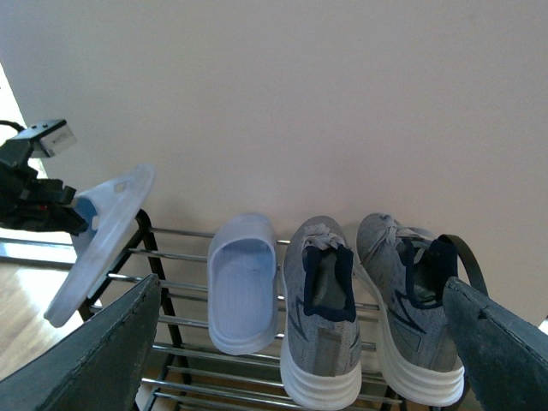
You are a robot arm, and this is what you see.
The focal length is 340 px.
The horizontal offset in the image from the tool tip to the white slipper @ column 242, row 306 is 4 cm left.
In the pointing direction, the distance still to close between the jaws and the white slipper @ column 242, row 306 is 21 cm.
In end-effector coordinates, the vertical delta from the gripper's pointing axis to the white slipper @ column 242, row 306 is 22 cm down.
